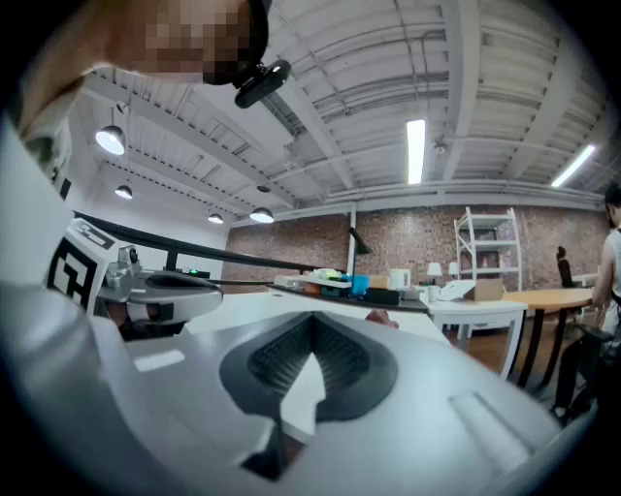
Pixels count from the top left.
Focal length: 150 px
Operator: Camera distance of the point at [336, 158], in feet?
Robot: The point at [336, 158] has a depth from the camera of 6.7 ft.
Operator: How far into the scene is the point at [401, 177], counting from the camera, in feet?
Robot: The point at [401, 177] appears at a camera distance of 8.3 ft.
Operator: The point at [438, 194] is how far from the camera, in feet?
Robot: In this image, the depth of the point at [438, 194] is roughly 7.3 ft.
Operator: Does the point at [264, 121] lie farther from the camera than the point at [341, 244]?
Robot: No
Operator: What's the depth to the point at [197, 226], in feet?
Robot: The point at [197, 226] is at a depth of 14.7 ft.
Operator: Work out how far the point at [336, 158] is from the point at [264, 121]. (Unit: feet)
Robot: The direct distance between the point at [336, 158] and the point at [264, 121] works out to 3.8 ft.
